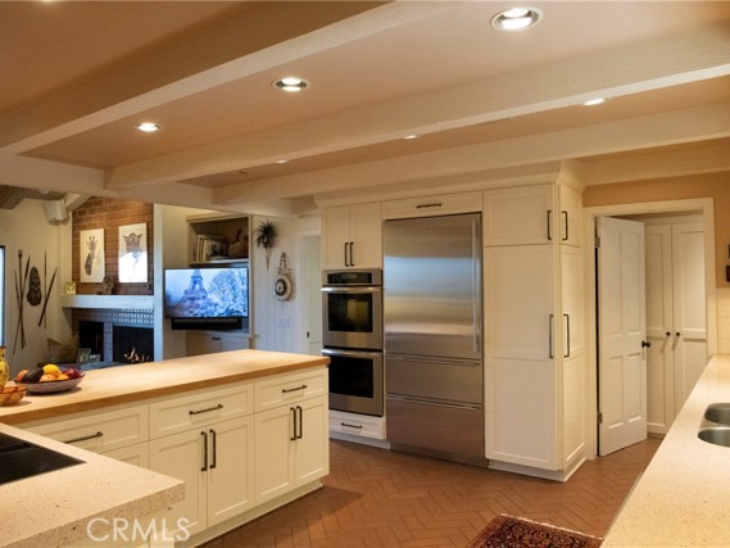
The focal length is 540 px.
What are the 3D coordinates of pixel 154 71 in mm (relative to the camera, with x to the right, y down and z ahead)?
(-824, -793, 2077)

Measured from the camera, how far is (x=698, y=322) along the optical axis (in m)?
4.89

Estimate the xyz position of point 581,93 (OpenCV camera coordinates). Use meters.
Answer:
(0.89, -0.74, 2.23)

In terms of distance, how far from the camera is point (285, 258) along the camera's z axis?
20.2 ft

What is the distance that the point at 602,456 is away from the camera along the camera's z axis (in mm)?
4446

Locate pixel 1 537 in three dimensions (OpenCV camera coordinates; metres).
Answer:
(-0.72, 0.52, 1.05)

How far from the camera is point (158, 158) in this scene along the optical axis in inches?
149

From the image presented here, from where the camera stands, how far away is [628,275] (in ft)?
15.2

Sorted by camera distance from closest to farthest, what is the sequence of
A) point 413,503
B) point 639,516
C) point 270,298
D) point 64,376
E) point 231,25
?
1. point 639,516
2. point 231,25
3. point 64,376
4. point 413,503
5. point 270,298

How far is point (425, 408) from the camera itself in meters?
4.37

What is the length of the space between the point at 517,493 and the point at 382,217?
92.5 inches

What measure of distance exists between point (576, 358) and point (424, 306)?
1.23 metres

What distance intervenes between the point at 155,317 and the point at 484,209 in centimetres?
483

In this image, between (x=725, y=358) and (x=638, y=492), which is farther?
(x=725, y=358)

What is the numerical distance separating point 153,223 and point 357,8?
650cm

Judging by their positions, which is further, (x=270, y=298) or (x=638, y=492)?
(x=270, y=298)

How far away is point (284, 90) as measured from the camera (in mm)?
2535

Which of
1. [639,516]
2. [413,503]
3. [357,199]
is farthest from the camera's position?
[357,199]

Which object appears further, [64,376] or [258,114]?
[258,114]

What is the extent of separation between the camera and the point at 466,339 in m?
4.16

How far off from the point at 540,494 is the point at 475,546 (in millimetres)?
954

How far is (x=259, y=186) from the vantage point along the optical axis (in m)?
4.73

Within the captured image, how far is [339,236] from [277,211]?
112 centimetres
